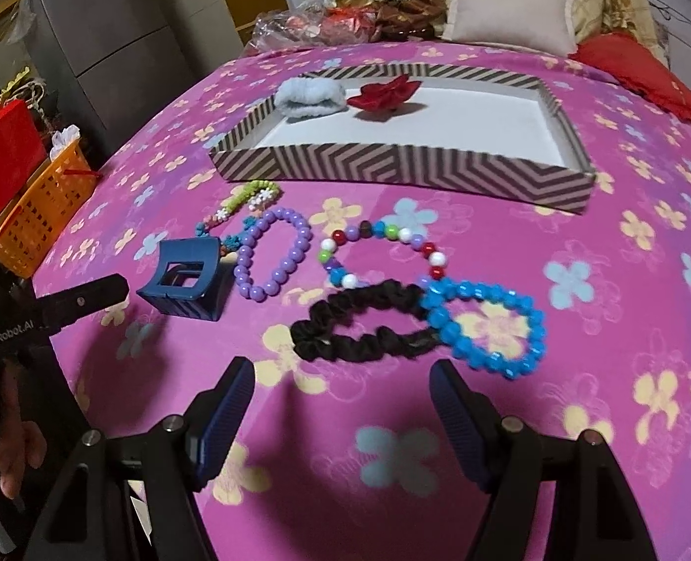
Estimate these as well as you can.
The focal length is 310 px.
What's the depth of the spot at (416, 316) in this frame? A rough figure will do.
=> Approximately 6 in.
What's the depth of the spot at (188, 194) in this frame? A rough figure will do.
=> Approximately 12 in.
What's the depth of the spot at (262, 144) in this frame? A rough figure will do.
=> Approximately 12 in.
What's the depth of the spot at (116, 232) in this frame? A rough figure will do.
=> Approximately 12 in.
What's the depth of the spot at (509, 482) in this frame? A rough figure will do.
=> Approximately 2 in.
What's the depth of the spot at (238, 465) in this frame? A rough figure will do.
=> Approximately 5 in.
